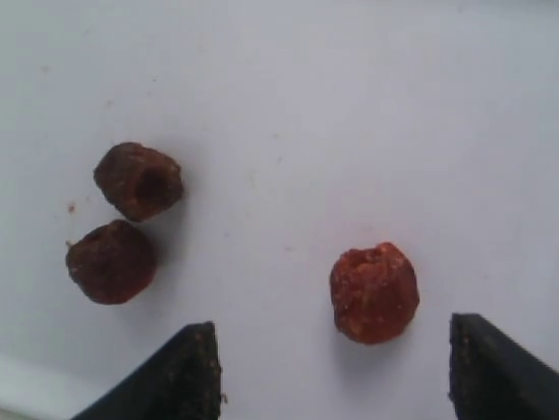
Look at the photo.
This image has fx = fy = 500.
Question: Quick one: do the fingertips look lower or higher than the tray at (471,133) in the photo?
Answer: Lower

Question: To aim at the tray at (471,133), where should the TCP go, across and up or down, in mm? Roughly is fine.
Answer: 40 mm right, then 46 mm up

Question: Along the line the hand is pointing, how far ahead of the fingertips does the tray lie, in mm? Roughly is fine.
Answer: About 40 mm

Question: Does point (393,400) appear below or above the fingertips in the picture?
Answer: Below

